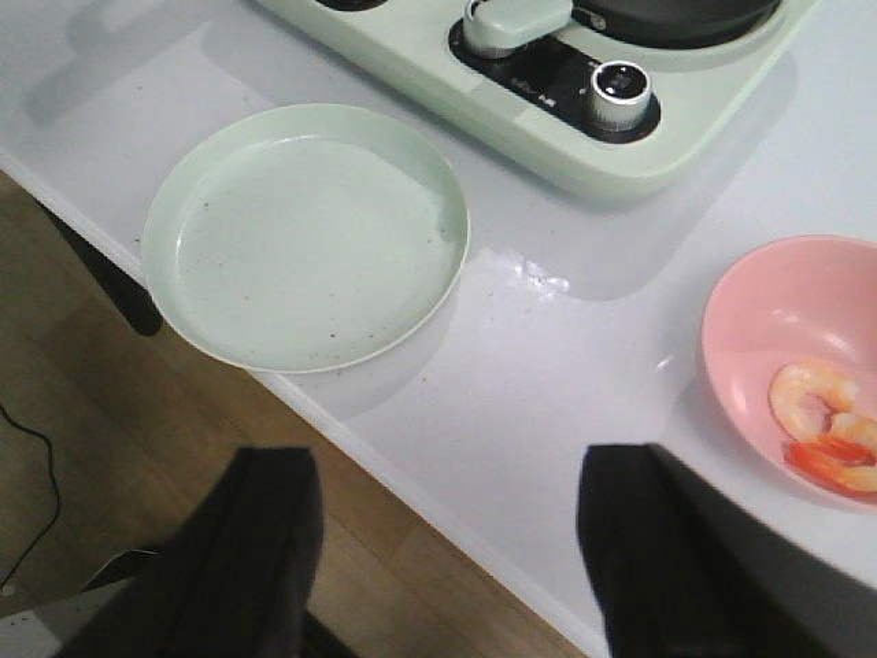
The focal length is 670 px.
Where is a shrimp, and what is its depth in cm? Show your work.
Position in the image: (796, 383)
Endpoints: (779, 421), (837, 371)
Apparent size = sqrt((837 - 779)^2 + (421 - 371)^2) = 77 px
Real size: about 4.1 cm
Depth = focal length * real size / apparent size = 670 * 4.1 / 77 = 35.7 cm
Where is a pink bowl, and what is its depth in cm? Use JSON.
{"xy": [796, 302], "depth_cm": 35.2}
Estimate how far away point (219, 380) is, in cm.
121.4
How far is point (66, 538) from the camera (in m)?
1.09
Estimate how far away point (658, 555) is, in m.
0.09
